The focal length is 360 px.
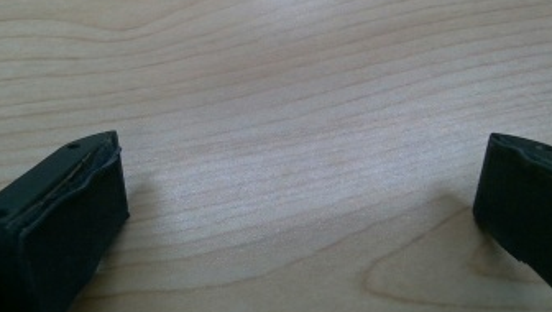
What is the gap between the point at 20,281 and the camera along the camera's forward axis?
2.19 inches

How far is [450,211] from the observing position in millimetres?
99

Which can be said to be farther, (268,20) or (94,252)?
(268,20)

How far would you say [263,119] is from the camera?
0.108m

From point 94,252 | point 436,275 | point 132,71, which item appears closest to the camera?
point 94,252

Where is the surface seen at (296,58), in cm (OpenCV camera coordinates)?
(0.7, -3.2, 11.7)

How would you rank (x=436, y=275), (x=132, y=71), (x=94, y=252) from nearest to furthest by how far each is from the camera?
(x=94, y=252)
(x=436, y=275)
(x=132, y=71)

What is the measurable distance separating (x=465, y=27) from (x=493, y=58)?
0.048 ft

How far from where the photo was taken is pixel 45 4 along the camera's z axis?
12.3 centimetres

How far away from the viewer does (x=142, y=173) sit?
101 mm

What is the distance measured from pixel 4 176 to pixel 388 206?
110 mm

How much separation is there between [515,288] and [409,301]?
2.7 centimetres

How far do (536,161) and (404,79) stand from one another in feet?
0.169

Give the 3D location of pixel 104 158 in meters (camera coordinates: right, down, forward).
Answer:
(-0.037, 0.001, 0.075)

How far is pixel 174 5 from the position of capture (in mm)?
124

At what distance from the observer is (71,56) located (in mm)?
115

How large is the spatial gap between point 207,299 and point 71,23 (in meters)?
0.103

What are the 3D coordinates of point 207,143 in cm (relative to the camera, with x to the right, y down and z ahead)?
(-2.0, -0.4, 10.5)

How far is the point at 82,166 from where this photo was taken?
0.069 meters

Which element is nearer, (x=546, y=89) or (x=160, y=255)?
(x=160, y=255)

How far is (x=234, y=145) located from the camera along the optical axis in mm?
105

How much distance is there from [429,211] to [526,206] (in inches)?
1.07

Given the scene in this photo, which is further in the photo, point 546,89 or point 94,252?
point 546,89
